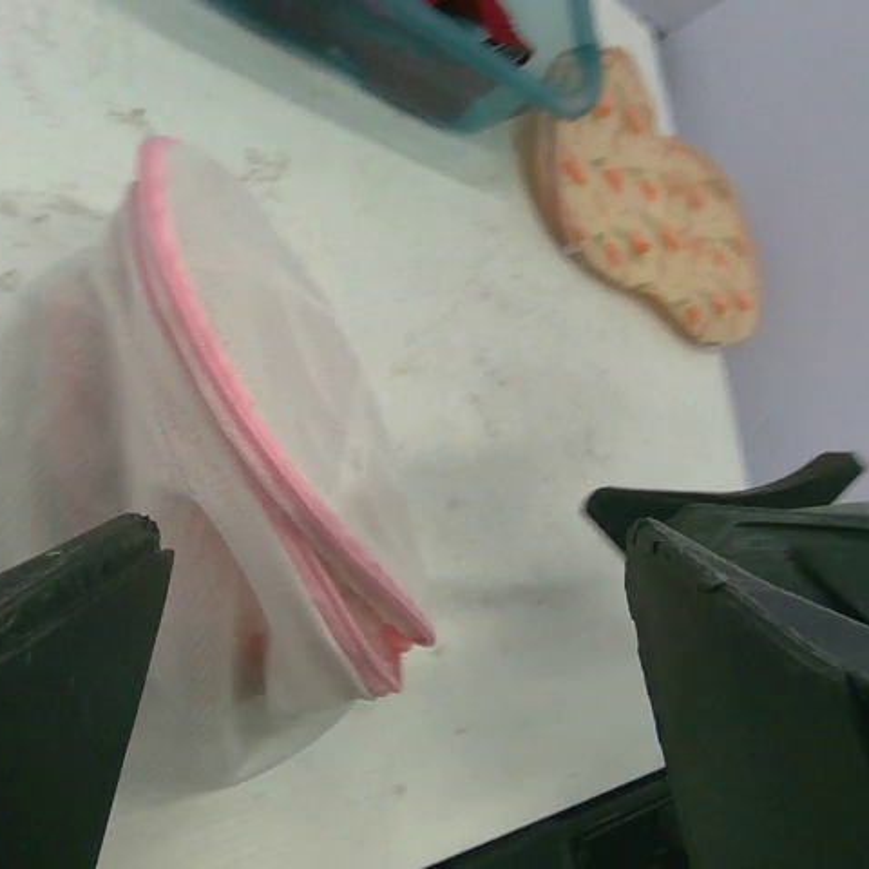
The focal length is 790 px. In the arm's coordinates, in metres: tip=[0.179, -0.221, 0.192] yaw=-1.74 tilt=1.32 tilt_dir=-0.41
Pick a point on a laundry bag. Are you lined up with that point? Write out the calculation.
Laundry bag: pixel (194, 326)
Going straight down, the gripper lands at: (52, 619)
Error right in the image ≈ -0.022 m (measured in the arm's xy plane; from this camera angle, the point appears right of the landing spot)
Error up in the image ≈ 0.054 m
Image right, in the arm's axes = (cos(yaw), sin(yaw)) = (cos(-1.74), sin(-1.74)) = (-0.168, -0.986)
Image up, in the arm's axes = (-sin(yaw), cos(yaw)) = (0.986, -0.168)
Move = error right · image right + error up · image up = -0.022 · (-0.168, -0.986) + 0.054 · (0.986, -0.168) = (0.057, 0.013) m
Goal = tip + move = (0.179, -0.221) + (0.057, 0.013) = (0.236, -0.208) m
Distance to move = √(0.057² + 0.013²) = 0.058 m
Lined up (within 0.02 m)? 0.058 ≥ 0.02, so no
